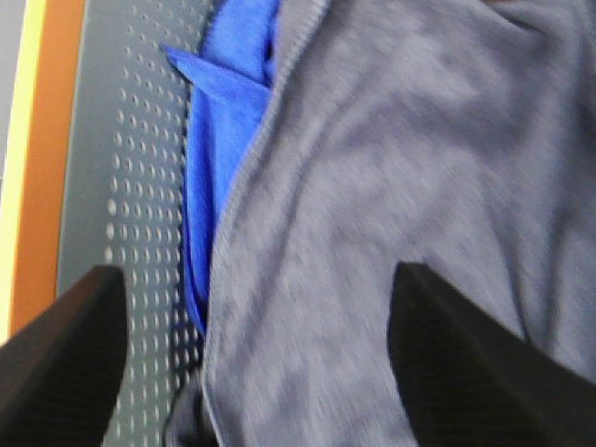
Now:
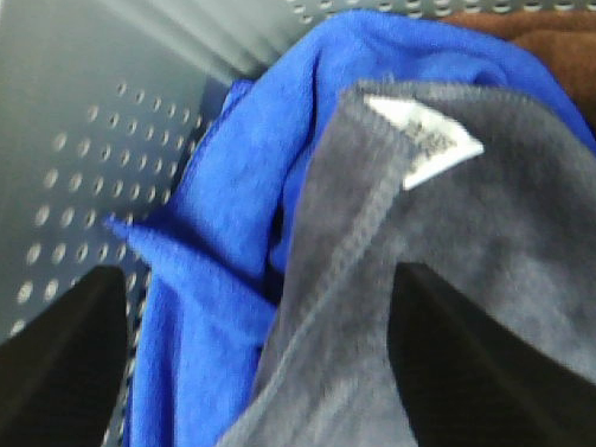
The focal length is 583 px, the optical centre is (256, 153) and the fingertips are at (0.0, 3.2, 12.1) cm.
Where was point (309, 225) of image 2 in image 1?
[286, 27]
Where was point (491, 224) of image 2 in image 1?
[392, 19]
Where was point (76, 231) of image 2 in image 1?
[147, 49]
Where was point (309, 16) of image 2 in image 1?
out of view
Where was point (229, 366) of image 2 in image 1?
[245, 134]
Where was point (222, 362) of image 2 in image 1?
[241, 132]
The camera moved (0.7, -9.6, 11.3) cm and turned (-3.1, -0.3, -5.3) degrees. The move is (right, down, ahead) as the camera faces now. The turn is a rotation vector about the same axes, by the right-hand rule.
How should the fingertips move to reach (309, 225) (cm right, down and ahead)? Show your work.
In image 1: (286, 27)
Lens distortion: small
Without the rotation = (286, 27) rotated by (3.1, 0.3, 5.3) degrees = (303, -3)
Disparity in y = -3 - 225 = -228 px
Pixels from centre = -3 - 153 = -156 px
Depth = (focal length * move down - pixels from centre * move ahead) / disparity = (583 * (-9.6) - (-156) * 11.3) / (-228) = (-5596.8 - (-1762.8)) / (-228) = -3834 / (-228) = 16.8 cm
Right of the camera = (x - centre x) * depth / focal length = (309 - 256) * 16.8 / 583 = 1.5 cm
Down from the camera = (y - centre y) * depth / focal length = (225 - 153) * 16.8 / 583 = 2.1 cm
Offset = (right, down, depth) - fingertips = (1.5, 2.1, 16.8) - (0.0, 3.2, 12.1) = (1.5, -1.1, 4.7) cm
Would the fingertips close on that exact spot? no
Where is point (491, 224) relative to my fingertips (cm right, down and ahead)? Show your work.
In image 1: (392, 19)
Lens distortion: small
Without the rotation = (392, 19) rotated by (3.1, 0.3, 5.3) degrees = (411, -1)
Disparity in y = -1 - 224 = -225 px
Pixels from centre = -1 - 153 = -154 px
Depth = (focal length * move down - pixels from centre * move ahead) / disparity = (583 * (-9.6) - (-154) * 11.3) / (-225) = (-5596.8 - (-1740.2)) / (-225) = -3856.6 / (-225) = 17.1 cm
Right of the camera = (x - centre x) * depth / focal length = (491 - 256) * 17.1 / 583 = 6.9 cm
Down from the camera = (y - centre y) * depth / focal length = (224 - 153) * 17.1 / 583 = 2.1 cm
Offset = (right, down, depth) - fingertips = (6.9, 2.1, 17.1) - (0.0, 3.2, 12.1) = (6.9, -1.1, 5.0) cm
Would the fingertips close on that exact spot? no
